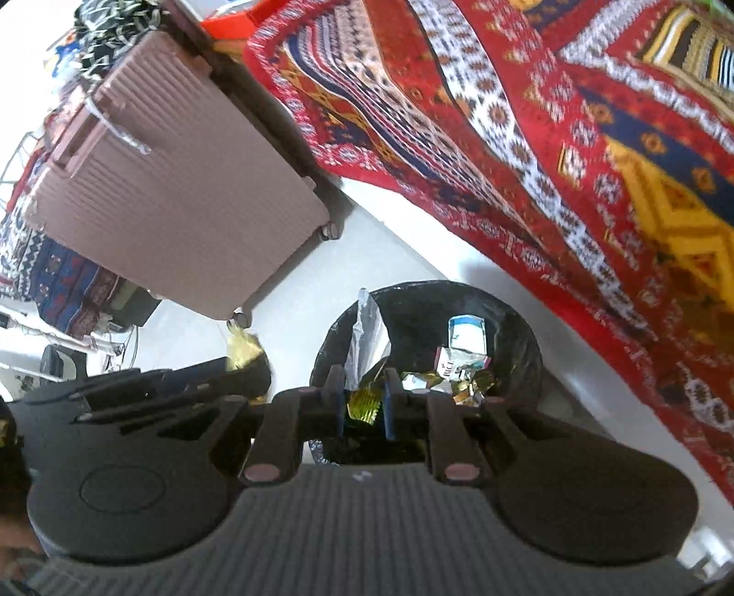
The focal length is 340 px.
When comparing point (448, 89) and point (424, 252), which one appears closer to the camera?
point (448, 89)

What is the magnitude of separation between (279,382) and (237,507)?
0.939 m

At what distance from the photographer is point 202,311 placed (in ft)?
3.050

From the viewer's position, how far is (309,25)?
0.285m

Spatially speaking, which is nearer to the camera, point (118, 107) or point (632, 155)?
point (632, 155)

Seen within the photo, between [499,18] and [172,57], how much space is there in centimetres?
58.0

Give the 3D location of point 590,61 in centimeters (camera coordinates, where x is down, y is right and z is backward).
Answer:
(-14.4, 13.9, -13.8)

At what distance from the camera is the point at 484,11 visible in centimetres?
19.3

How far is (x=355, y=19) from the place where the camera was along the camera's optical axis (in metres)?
0.259

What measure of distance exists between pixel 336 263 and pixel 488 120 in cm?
84.7

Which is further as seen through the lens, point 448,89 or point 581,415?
point 581,415

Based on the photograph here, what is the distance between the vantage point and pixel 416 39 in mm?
208

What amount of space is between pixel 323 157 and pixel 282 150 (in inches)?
17.49

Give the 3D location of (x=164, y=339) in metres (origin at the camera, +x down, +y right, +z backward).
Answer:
(0.180, -0.799, -1.199)

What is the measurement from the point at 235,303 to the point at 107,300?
26.46 inches

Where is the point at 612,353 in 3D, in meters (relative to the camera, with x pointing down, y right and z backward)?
(0.055, 0.227, -0.250)

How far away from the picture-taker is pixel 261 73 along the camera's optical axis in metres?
0.365

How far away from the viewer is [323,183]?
3.265 ft

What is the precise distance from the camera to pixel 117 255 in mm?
649

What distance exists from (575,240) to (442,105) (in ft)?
0.393

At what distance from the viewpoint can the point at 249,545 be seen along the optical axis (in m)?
0.038

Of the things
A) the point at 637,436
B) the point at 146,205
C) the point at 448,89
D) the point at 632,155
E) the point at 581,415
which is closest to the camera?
the point at 632,155

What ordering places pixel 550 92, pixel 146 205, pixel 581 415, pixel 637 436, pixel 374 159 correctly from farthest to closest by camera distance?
1. pixel 146 205
2. pixel 581 415
3. pixel 637 436
4. pixel 374 159
5. pixel 550 92
